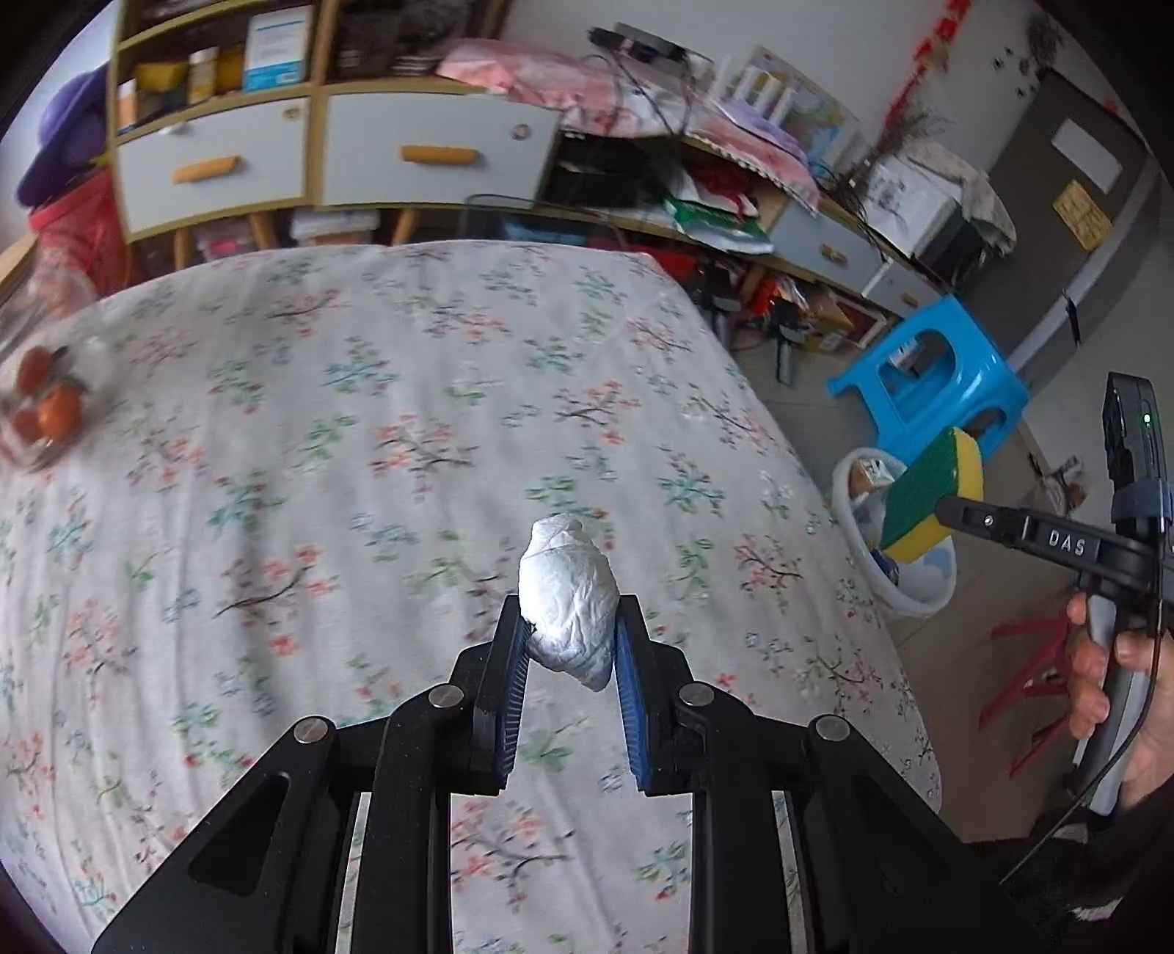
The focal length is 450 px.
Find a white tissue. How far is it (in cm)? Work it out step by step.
Position in the image: (569, 594)
Edges: (519, 596), (616, 606)
Apparent size = sqrt((616 - 519)^2 + (606 - 596)^2) = 98 px
True size: about 2.7 cm
Distance = focal length * true size / apparent size = 450 * 2.7 / 98 = 12.4 cm
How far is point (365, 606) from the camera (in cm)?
18.8
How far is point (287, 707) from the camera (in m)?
0.150
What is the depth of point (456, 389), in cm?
27.0
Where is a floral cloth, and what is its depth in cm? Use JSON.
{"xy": [348, 432], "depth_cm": 23.0}
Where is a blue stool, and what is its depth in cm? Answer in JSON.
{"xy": [907, 428], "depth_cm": 86.2}
